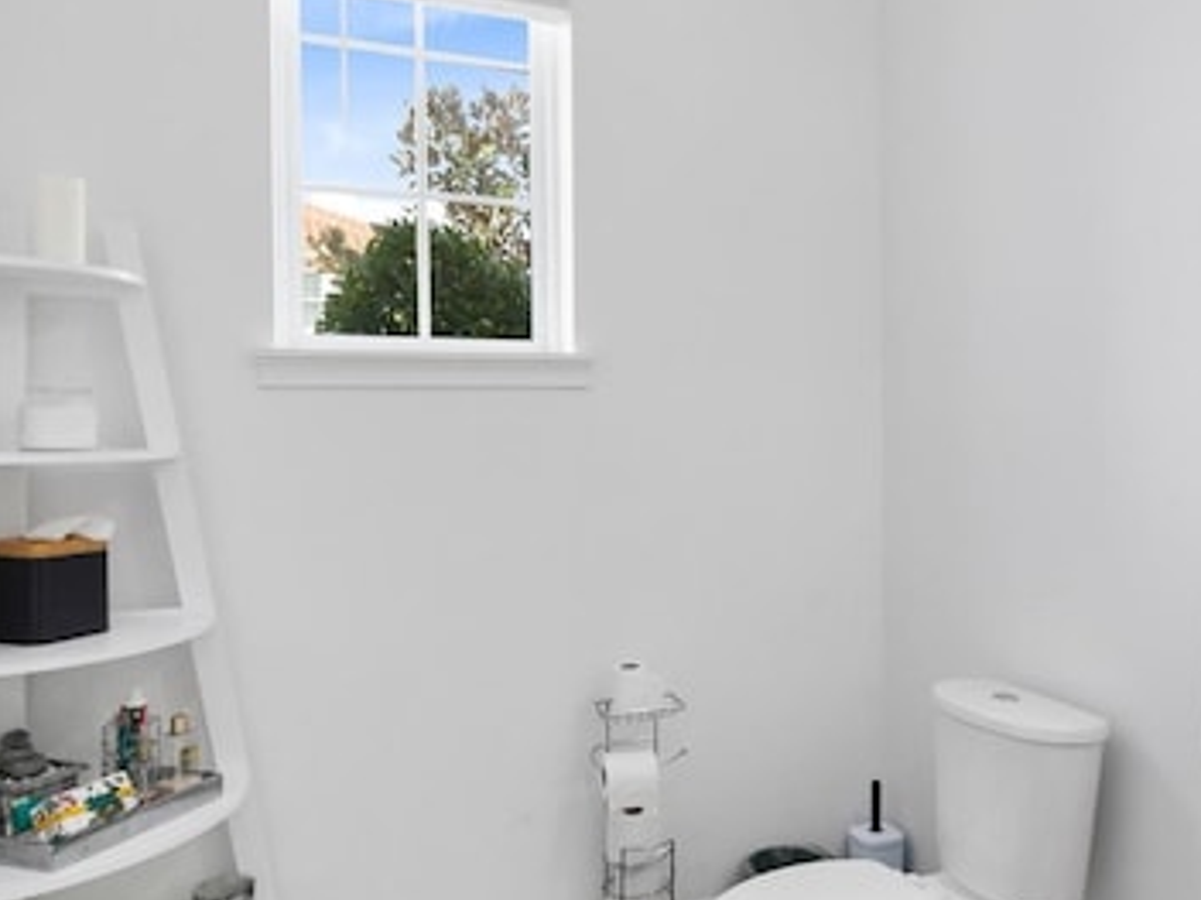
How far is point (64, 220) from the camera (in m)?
1.754
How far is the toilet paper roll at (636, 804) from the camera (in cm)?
218.6
